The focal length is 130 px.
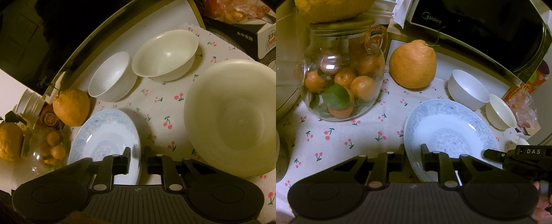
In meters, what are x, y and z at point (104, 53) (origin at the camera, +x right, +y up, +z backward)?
(-0.087, 0.165, -0.288)

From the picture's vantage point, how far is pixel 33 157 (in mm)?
238

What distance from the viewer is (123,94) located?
23.3 centimetres

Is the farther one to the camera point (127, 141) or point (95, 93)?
point (95, 93)

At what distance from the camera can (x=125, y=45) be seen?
284 millimetres

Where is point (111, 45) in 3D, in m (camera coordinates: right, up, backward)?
(-0.068, 0.182, -0.276)

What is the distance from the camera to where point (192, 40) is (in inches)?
6.16

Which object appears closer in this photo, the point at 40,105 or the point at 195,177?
the point at 195,177

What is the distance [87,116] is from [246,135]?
0.322 meters

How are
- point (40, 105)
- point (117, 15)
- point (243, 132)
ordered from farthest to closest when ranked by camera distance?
point (40, 105)
point (117, 15)
point (243, 132)

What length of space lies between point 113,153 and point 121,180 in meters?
0.044

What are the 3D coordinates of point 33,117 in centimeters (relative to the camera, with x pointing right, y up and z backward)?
(-29.3, 0.5, -27.0)

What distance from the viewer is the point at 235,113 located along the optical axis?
0.119 metres

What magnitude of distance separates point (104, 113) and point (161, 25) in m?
0.260

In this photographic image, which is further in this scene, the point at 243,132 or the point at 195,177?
the point at 243,132

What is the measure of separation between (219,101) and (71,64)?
0.333 metres

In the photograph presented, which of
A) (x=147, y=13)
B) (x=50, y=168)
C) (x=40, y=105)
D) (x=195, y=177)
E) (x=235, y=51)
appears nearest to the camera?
(x=195, y=177)

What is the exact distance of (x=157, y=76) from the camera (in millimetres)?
166

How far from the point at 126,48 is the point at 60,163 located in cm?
33.7

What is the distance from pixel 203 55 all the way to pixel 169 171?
0.639 ft

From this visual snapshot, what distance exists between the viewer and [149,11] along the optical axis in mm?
228

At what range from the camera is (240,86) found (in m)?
0.106

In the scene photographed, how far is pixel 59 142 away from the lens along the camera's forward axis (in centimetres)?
28.6
